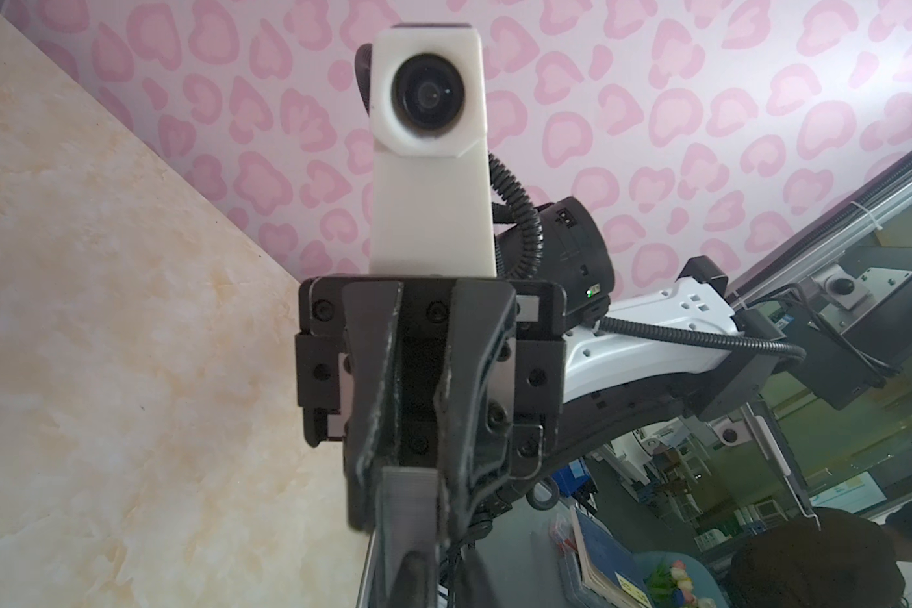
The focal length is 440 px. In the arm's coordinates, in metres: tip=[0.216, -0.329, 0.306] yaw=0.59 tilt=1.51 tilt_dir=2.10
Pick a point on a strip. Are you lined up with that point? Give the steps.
Strip: pixel (402, 503)
Spot straight below the gripper: below the picture
Offset right in the picture ≈ -0.017 m
Offset up in the picture ≈ 0.005 m
Picture right, in the arm's axes = (cos(yaw), sin(yaw)) = (cos(0.59), sin(0.59)) = (0.831, 0.556)
Picture up, in the arm's axes = (-sin(yaw), cos(yaw)) = (-0.556, 0.831)
Move = offset right · picture right + offset up · picture up = -0.017 · (0.831, 0.556) + 0.005 · (-0.556, 0.831) = (-0.017, -0.005) m
Target = tip + move = (0.216, -0.329) + (-0.017, -0.005) = (0.199, -0.334) m
Length of the move = √((-0.017)² + (-0.005)²) = 0.018 m
Lined up (within 0.02 m)? 0.018 < 0.02, so yes
